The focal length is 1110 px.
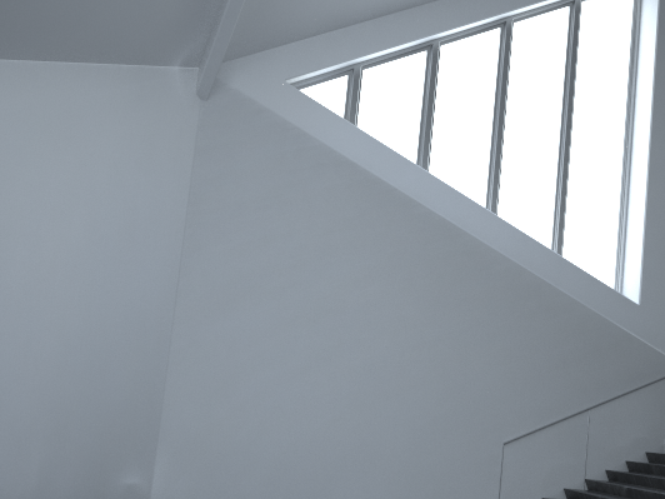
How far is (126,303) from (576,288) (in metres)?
7.28

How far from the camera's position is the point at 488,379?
1672cm

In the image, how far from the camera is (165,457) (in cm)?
1485

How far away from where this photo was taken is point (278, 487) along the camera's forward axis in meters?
15.4

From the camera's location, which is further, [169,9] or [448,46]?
[448,46]

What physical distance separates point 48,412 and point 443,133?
7.81m

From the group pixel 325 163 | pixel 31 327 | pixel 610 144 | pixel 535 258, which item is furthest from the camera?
pixel 610 144

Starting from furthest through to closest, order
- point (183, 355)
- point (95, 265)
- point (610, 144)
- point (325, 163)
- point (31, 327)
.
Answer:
1. point (610, 144)
2. point (325, 163)
3. point (183, 355)
4. point (95, 265)
5. point (31, 327)

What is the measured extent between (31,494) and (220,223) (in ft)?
15.0

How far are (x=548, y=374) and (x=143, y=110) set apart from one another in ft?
24.3

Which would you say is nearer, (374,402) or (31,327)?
(31,327)

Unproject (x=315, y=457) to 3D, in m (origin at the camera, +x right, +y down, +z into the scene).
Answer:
(-0.23, 2.92, 15.60)

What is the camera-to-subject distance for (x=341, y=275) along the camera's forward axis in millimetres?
16042

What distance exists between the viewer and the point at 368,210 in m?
16.3

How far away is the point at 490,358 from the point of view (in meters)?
16.8

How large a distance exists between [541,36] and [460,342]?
18.1 feet

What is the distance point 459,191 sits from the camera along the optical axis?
16.9 metres

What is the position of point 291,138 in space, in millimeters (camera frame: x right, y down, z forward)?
(-577, -1595, 15988)

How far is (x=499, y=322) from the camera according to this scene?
16.9 meters

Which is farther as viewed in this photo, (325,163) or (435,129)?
(435,129)

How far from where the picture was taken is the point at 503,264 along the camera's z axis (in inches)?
670

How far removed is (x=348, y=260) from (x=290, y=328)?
1.32 metres

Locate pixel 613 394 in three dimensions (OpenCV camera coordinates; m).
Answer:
(4.49, 2.32, 17.52)
